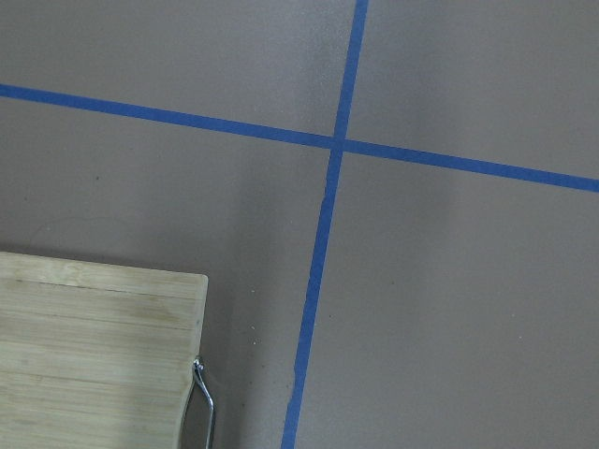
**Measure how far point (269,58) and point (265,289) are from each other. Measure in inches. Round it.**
8

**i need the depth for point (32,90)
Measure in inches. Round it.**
14

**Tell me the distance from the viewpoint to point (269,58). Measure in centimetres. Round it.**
36

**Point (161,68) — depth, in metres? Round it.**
0.36

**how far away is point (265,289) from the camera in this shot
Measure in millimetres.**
348

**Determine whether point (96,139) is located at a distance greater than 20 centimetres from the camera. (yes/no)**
Yes.

